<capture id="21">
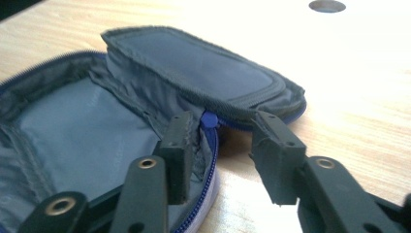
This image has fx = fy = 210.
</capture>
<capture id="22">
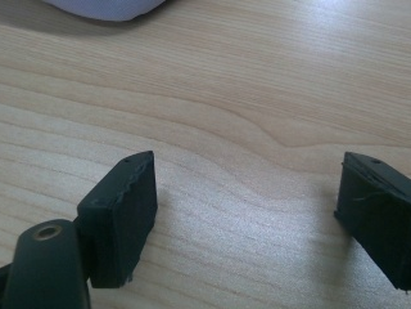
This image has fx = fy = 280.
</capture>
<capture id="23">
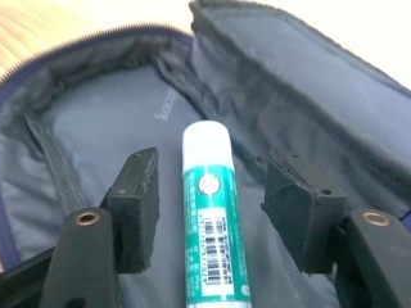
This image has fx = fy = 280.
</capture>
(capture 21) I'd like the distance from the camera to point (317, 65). 22.7 centimetres from the camera.
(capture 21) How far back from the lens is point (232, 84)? I'd estimate 16.6 centimetres.
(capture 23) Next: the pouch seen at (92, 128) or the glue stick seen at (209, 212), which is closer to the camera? Pretty sure it's the glue stick.
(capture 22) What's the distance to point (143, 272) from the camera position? I'd estimate 9.7 centimetres.
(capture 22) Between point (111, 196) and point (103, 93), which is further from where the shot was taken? It would be point (103, 93).
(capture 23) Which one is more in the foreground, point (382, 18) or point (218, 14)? Point (218, 14), I think.
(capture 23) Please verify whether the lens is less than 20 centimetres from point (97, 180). Yep.
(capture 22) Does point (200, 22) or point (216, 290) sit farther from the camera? It's point (200, 22).
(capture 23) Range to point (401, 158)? Somewhere near 11.5 centimetres.
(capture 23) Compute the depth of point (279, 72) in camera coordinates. Roughly 15.0 centimetres from the viewpoint.
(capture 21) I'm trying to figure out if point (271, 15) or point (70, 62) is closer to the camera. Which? Point (70, 62) is the nearer one.
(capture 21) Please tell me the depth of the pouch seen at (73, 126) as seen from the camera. It's about 19.4 centimetres away.
